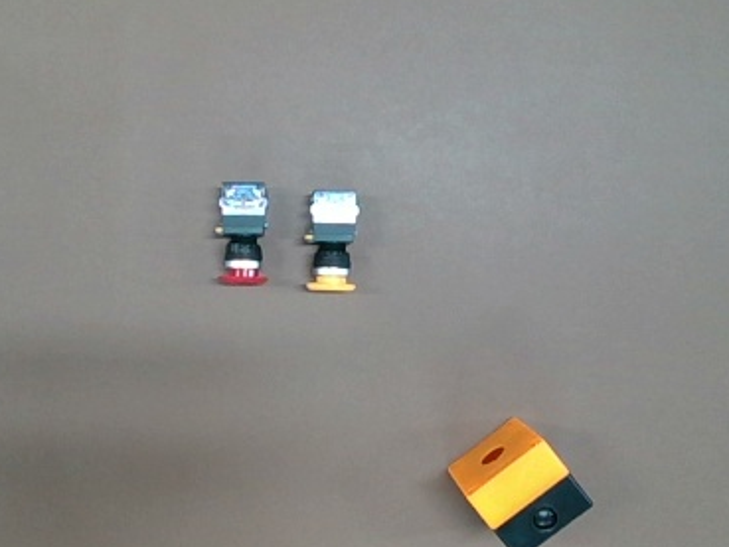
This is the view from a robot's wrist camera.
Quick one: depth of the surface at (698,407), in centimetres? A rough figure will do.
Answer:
66cm.
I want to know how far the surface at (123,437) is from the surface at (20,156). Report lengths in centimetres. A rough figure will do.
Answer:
24cm.
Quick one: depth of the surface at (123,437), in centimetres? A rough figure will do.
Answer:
61cm.
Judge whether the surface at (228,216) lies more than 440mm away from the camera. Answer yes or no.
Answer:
Yes.
